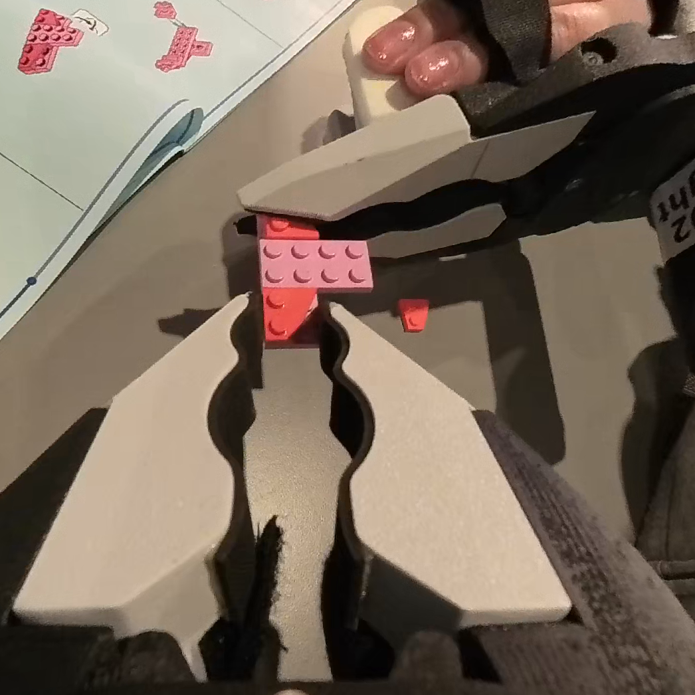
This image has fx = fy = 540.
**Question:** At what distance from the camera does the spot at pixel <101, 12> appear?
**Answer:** 25.2 centimeters

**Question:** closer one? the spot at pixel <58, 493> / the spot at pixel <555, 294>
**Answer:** The spot at pixel <58, 493>

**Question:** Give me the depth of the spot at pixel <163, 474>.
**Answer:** 7.9 centimeters

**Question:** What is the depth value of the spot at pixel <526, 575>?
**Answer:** 7.0 centimeters

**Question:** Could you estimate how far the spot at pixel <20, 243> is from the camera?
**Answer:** 18.7 centimeters

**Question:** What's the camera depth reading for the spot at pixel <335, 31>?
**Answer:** 32.0 centimeters

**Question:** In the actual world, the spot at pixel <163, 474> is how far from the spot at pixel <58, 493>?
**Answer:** 1.5 centimeters

